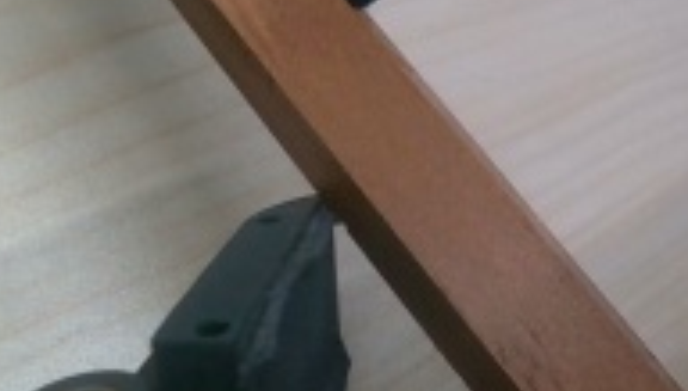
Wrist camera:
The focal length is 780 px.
**Question:** Need depth of point (338, 249) from the camera.
**Answer:** 12.7 cm

**Question:** Need depth of point (23, 141) from the camera.
**Answer:** 12.8 cm

**Question:** Need depth of point (564, 331) from the camera.
**Answer:** 8.0 cm

**Question:** Need depth of point (481, 364) from the camera.
**Answer:** 7.9 cm

